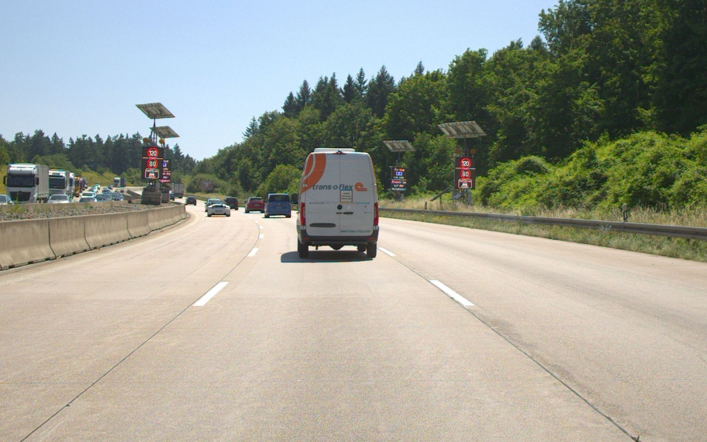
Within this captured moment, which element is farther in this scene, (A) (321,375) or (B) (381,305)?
(B) (381,305)

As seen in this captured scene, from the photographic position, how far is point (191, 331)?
1660 centimetres

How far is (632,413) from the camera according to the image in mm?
10313

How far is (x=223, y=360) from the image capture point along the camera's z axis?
13.8 m

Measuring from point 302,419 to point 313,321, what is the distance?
7.85 metres

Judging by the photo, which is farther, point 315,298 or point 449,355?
point 315,298

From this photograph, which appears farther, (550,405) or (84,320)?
(84,320)

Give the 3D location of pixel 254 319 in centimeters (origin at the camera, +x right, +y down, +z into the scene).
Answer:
(-123, 121, 1815)

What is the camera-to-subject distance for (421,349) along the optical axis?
14.5 m

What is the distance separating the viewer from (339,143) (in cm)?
3799

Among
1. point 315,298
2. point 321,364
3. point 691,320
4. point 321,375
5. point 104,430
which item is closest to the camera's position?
point 104,430

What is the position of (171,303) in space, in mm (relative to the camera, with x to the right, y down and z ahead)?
(-2579, 1159, 20729)

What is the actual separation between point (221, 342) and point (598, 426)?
20.8 ft

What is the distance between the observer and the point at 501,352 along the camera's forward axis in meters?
14.3

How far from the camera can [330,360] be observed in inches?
540

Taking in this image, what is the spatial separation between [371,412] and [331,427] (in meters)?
0.61

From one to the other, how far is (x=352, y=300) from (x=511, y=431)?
12.0 metres

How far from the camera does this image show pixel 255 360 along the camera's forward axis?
13661 mm

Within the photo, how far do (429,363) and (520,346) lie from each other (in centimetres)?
173

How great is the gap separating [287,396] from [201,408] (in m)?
0.84

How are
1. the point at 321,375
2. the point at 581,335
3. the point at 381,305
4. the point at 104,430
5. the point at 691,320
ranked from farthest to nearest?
the point at 381,305 > the point at 691,320 > the point at 581,335 > the point at 321,375 > the point at 104,430

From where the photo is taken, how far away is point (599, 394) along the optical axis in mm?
11274

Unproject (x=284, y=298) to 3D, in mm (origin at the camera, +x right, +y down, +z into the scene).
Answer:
(-1026, 1148, 21894)
